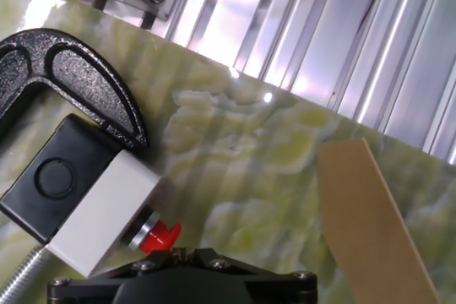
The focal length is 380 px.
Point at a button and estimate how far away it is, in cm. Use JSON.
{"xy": [55, 172], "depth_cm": 22.4}
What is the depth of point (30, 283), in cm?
27.4
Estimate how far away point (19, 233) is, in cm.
29.0
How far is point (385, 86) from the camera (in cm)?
30.0
